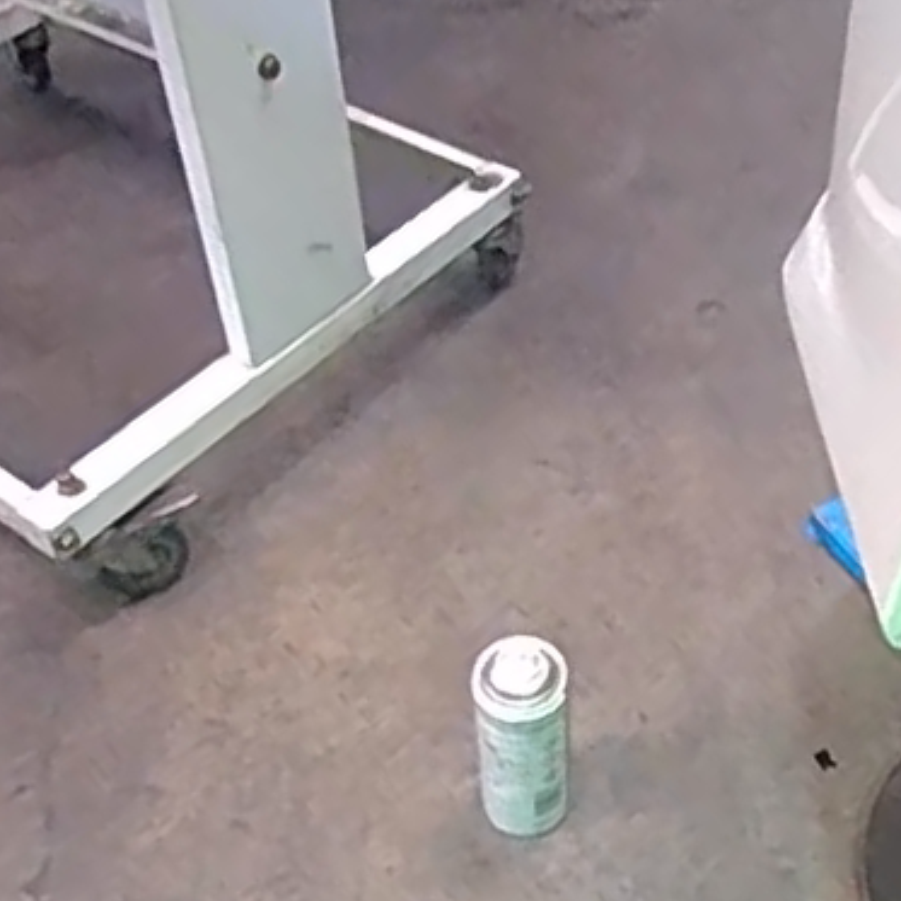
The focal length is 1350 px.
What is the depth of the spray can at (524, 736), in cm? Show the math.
Edges: (519, 634), (519, 838)
True span ≈ 14.3 cm
Span in the image = 838 − 634 = 204 px
Depth = focal length × true span ÷ span in the image = 1350 × 14.3 ÷ 204 = 94.6 cm
